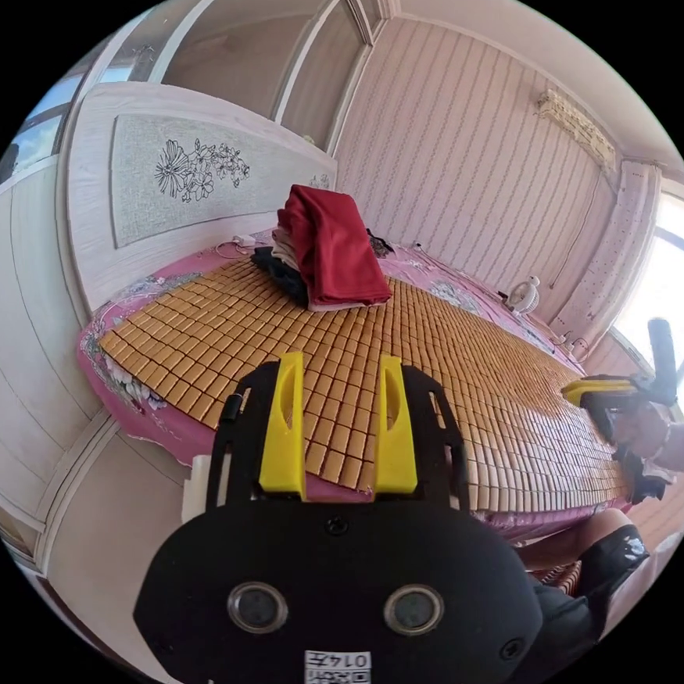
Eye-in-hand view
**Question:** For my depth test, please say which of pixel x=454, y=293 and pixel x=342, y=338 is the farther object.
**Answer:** Pixel x=454, y=293.

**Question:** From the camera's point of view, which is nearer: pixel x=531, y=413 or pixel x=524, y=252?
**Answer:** Pixel x=531, y=413.

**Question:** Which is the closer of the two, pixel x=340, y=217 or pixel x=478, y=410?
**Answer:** Pixel x=478, y=410.

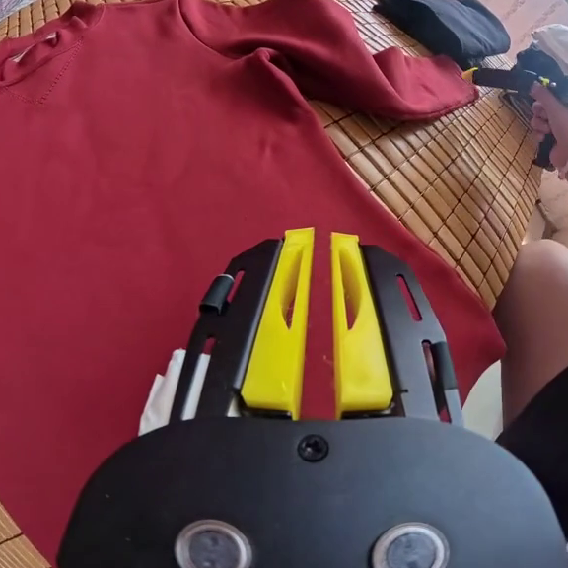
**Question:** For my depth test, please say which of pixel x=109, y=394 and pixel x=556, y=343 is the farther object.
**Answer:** Pixel x=556, y=343.

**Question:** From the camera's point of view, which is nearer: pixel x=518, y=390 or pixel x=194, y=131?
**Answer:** Pixel x=194, y=131.

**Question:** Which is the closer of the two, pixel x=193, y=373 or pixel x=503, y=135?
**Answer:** Pixel x=193, y=373.

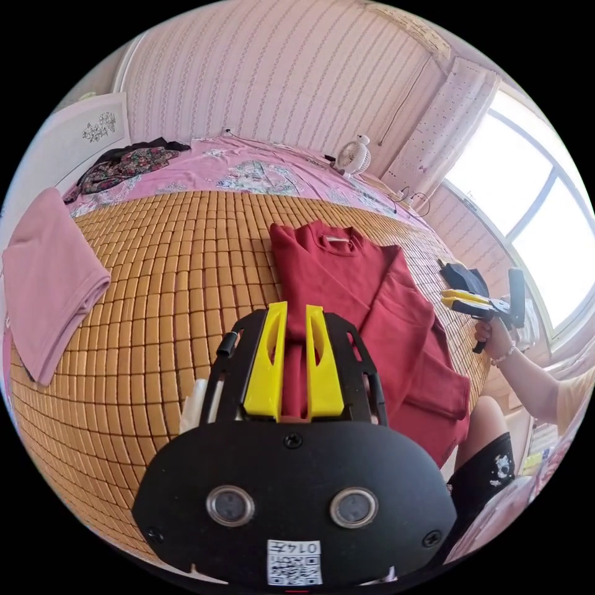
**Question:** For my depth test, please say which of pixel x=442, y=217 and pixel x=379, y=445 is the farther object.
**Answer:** Pixel x=442, y=217.

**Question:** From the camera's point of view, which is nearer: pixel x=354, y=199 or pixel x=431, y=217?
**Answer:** Pixel x=354, y=199.

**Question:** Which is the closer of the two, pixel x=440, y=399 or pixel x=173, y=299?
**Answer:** Pixel x=173, y=299.

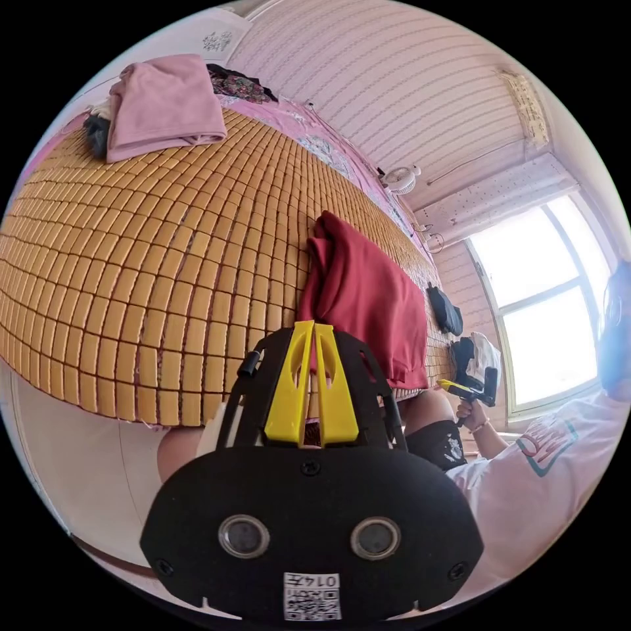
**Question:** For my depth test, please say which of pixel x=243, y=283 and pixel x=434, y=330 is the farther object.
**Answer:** Pixel x=434, y=330.

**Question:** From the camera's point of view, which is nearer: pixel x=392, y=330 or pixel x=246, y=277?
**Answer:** Pixel x=246, y=277.

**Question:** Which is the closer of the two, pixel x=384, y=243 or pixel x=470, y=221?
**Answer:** Pixel x=384, y=243.

